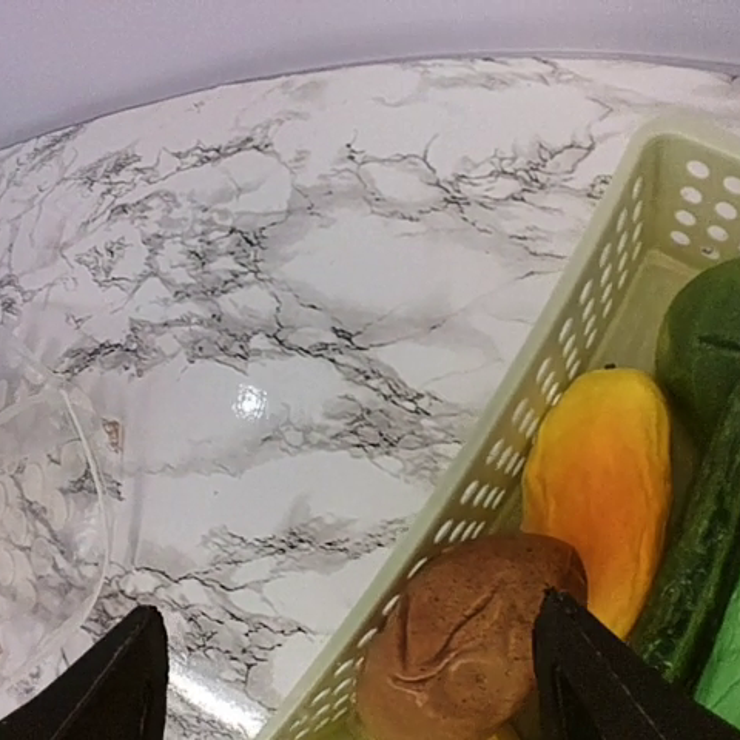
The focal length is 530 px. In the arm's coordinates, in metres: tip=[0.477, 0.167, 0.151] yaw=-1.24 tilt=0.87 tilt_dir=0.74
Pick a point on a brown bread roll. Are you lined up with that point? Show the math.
Brown bread roll: at (469, 632)
Going straight down, the gripper lands at: (416, 607)
Gap right in the image ~ 0.015 m
Gap up in the image ~ -0.006 m
Image right, in the arm's axes = (cos(yaw), sin(yaw)) = (cos(-1.24), sin(-1.24)) = (0.325, -0.946)
Image up, in the arm's axes = (-sin(yaw), cos(yaw)) = (0.946, 0.325)
Move = gap right * image right + gap up * image up = 0.015 * (0.325, -0.946) + (-0.006) * (0.946, 0.325) = (-0.001, -0.016) m
Target = tip + move = (0.477, 0.167) + (-0.001, -0.016) = (0.476, 0.151) m
Length of the move = sqrt((-0.001)**2 + (-0.016)**2) = 0.016 m
Lined up (within 0.02 m)? 0.016 < 0.02, so yes
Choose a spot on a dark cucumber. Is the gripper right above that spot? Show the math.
Dark cucumber: at (716, 511)
Going straight down, the gripper lands at: (416, 607)
Gap right in the image ~ 0.088 m
Gap up in the image ~ 0.018 m
Image right, in the arm's axes = (cos(yaw), sin(yaw)) = (cos(-1.24), sin(-1.24)) = (0.325, -0.946)
Image up, in the arm's axes = (-sin(yaw), cos(yaw)) = (0.946, 0.325)
Move = gap right * image right + gap up * image up = 0.088 * (0.325, -0.946) + 0.018 * (0.946, 0.325) = (0.046, -0.077) m
Target = tip + move = (0.477, 0.167) + (0.046, -0.077) = (0.523, 0.090) m
Length of the move = sqrt(0.046**2 + (-0.077)**2) = 0.090 m
Lined up (within 0.02 m)? 0.090 >= 0.02, so no
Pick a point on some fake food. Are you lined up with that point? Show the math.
Fake food: at (600, 480)
Going straight down, the gripper lands at: (416, 607)
Gap right in the image ~ 0.052 m
Gap up in the image ~ 0.034 m
Image right, in the arm's axes = (cos(yaw), sin(yaw)) = (cos(-1.24), sin(-1.24)) = (0.325, -0.946)
Image up, in the arm's axes = (-sin(yaw), cos(yaw)) = (0.946, 0.325)
Move = gap right * image right + gap up * image up = 0.052 * (0.325, -0.946) + 0.034 * (0.946, 0.325) = (0.049, -0.038) m
Target = tip + move = (0.477, 0.167) + (0.049, -0.038) = (0.526, 0.129) m
Length of the move = sqrt(0.049**2 + (-0.038)**2) = 0.062 m
Lined up (within 0.02 m)? 0.062 >= 0.02, so no
